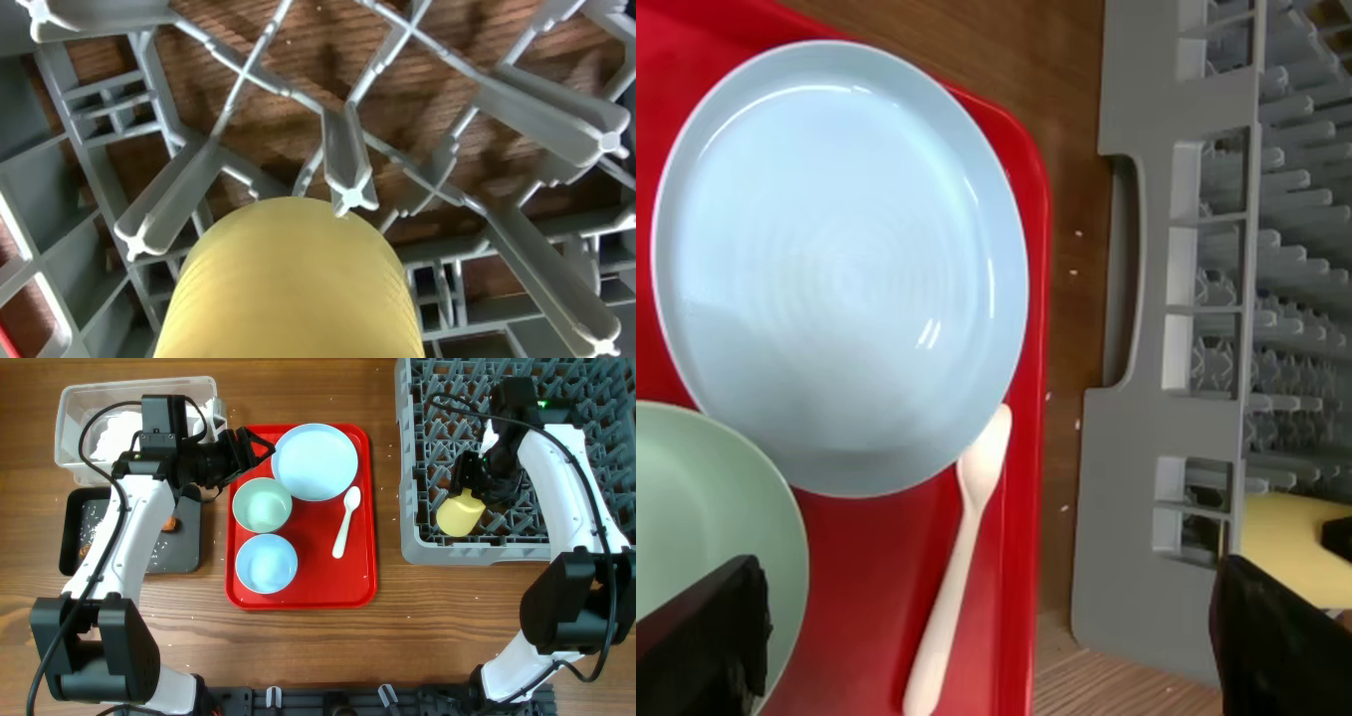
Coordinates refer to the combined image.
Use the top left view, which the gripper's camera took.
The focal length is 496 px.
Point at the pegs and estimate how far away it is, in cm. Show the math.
Location: (341, 166)
Opposite edges: (323, 164), (367, 155)
Size in pixels = √((367 - 323)² + (164 - 155)²) = 45 px
Real size ≈ 1.0 cm
Distance = focal length × real size / size in pixels = 496 × 1.0 / 45 = 11.0 cm
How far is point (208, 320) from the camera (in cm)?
9.1
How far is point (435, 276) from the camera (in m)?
0.20
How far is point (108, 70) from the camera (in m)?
0.19
